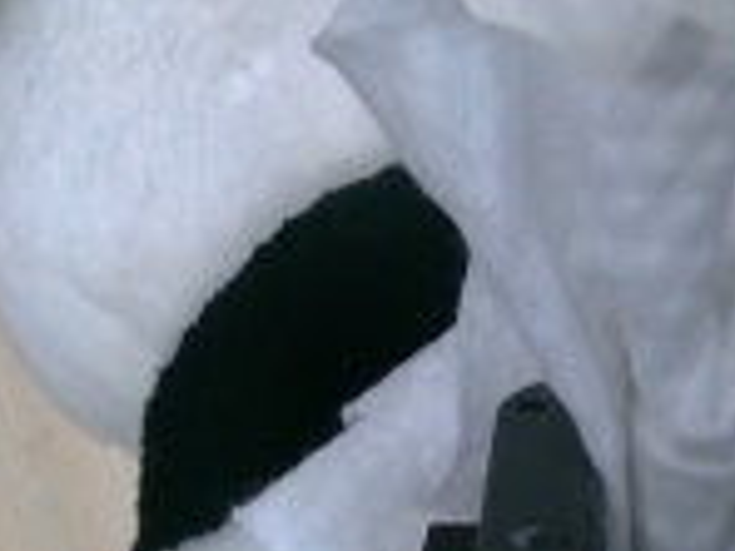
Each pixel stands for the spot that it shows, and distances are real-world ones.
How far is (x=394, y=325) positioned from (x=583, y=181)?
3.2 cm

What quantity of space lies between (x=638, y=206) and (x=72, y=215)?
0.309 feet

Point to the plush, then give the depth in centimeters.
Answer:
(176, 166), 15.4 centimeters

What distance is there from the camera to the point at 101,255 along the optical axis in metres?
0.159

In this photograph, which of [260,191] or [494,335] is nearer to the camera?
[494,335]

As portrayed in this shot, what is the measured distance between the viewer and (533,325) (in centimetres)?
9.4

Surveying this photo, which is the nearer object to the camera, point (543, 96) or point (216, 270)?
point (543, 96)

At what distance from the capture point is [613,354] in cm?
9.2

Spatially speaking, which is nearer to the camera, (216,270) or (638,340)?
(638,340)

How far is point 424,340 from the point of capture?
118 mm

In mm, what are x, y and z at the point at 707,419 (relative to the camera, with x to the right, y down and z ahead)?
(29, 12, 88)

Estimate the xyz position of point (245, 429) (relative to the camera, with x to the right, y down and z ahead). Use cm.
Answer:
(-1.3, 1.7, 12.3)

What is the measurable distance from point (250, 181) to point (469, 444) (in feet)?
0.164

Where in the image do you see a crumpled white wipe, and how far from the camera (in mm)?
(672, 260), 92 mm

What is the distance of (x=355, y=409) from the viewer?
11.3 cm

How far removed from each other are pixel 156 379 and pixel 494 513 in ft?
0.246

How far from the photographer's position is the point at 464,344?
0.107m

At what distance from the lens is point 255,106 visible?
0.149 metres

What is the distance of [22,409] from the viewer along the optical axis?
0.251m
